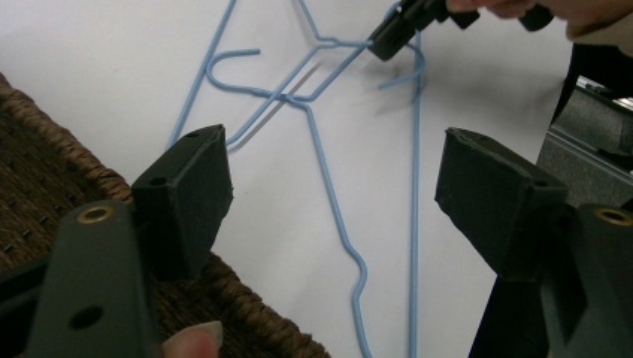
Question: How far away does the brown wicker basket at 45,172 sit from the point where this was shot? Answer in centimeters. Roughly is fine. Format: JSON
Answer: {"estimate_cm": 22}

